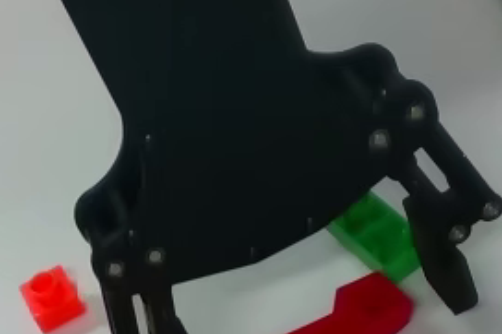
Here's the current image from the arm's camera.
Determine whether the small red block at x=52, y=296 is narrower than 3 cm. (yes/no) Yes.
